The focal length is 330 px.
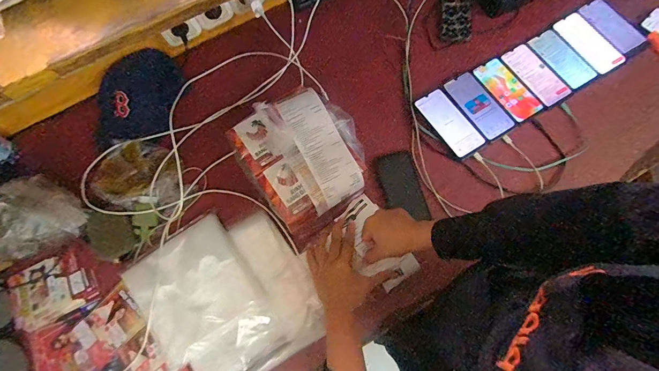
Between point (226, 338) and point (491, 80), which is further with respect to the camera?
point (491, 80)

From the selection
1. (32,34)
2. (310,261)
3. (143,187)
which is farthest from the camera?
(143,187)

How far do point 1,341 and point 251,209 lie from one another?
505 mm

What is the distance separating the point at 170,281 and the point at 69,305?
21.7cm

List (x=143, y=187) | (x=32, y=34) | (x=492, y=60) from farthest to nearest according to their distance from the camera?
(x=492, y=60), (x=143, y=187), (x=32, y=34)

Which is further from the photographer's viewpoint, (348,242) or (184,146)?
(184,146)

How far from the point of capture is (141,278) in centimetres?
64.5

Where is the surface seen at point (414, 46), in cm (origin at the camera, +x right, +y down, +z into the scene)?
(21.2, -34.5, 82.1)

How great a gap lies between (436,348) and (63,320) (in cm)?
70.2

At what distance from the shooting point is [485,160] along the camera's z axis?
2.281 feet

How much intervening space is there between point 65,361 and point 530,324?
789 mm

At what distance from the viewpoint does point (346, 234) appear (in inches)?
24.03

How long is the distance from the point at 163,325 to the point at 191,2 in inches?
21.52

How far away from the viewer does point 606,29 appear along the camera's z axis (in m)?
0.793

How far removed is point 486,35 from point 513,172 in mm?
347

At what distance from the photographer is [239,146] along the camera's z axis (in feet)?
2.049

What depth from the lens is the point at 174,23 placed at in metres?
0.335

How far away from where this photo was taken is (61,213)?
636mm

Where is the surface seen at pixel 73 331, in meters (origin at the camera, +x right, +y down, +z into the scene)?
(-0.500, 0.284, 0.646)

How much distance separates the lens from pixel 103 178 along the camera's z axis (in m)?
0.683

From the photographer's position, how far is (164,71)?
2.509 ft

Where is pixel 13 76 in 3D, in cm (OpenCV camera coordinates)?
(-29.3, -10.1, 30.7)

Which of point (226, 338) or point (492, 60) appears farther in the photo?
point (492, 60)
